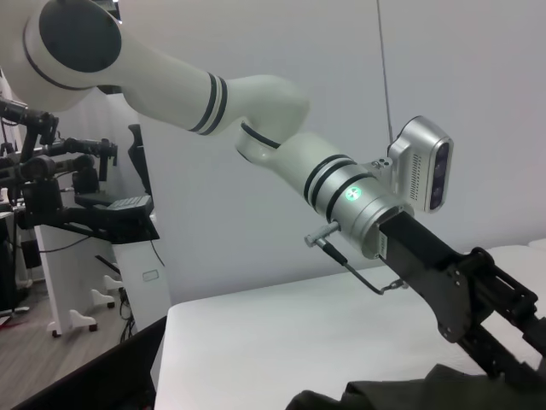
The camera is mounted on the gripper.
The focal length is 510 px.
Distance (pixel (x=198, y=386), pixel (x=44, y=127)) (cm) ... 115.8
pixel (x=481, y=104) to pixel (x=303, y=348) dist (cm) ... 52.6
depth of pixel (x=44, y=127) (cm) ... 144.5
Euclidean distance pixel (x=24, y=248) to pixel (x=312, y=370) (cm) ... 450.0
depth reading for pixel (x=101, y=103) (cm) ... 332.7
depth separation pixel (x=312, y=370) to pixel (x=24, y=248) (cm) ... 392.6
